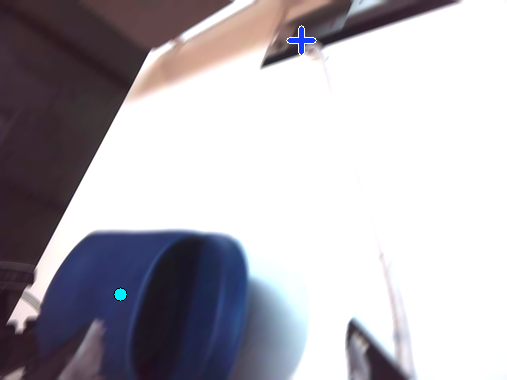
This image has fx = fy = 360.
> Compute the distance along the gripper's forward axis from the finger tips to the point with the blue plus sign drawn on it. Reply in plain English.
To be level with the point with the blue plus sign drawn on it, the gripper must still advance 349 mm.
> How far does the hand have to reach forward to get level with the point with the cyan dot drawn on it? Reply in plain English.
The forward distance from the fingertips along the approach axis to the point with the cyan dot drawn on it is 85 mm.
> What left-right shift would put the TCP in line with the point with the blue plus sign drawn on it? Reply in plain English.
The arm's lateral step to align the jaws with the point with the blue plus sign drawn on it is 48 mm to the right.
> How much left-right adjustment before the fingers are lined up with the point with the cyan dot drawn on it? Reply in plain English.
To line the gripper up with the point with the cyan dot drawn on it, it needs to move 74 mm to the left.
